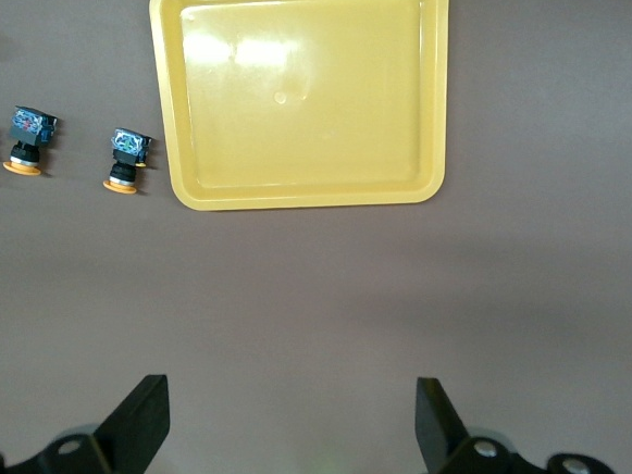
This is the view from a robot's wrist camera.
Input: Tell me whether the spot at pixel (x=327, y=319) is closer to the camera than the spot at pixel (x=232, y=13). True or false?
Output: False.
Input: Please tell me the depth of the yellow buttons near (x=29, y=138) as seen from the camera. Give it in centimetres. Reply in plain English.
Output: It's roughly 51.7 cm from the lens.
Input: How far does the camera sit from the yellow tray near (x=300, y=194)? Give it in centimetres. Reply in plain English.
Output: About 52.2 cm from the camera.
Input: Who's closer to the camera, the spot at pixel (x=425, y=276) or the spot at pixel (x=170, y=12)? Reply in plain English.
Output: I'd say the spot at pixel (x=170, y=12).
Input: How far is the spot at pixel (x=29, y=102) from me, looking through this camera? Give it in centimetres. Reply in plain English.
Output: It's roughly 53.5 cm from the lens.
